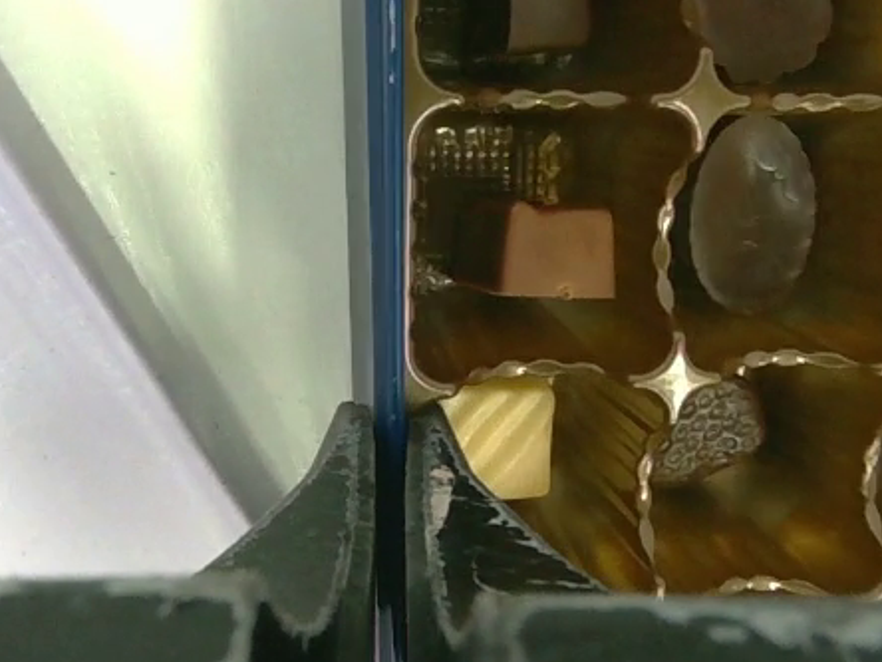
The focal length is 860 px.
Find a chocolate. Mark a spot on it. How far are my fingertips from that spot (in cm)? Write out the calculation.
Where the fingertips would meet: pixel (395, 420), depth ≈ 14.9 cm
Chocolate: pixel (531, 251), depth ≈ 13.9 cm
Forward = object depth - fingertip depth = 13.9 - 14.9 = -1.0 cm
Right of the fingertips ≈ 2.2 cm
Down from the fingertips ≈ -2.9 cm
Distance = √(forward² + right² + down²) = √((-1.0)² + 2.2² + (-2.9)²) = 3.8 cm
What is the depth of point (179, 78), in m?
0.15
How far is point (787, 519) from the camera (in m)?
0.16
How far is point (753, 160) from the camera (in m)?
0.15
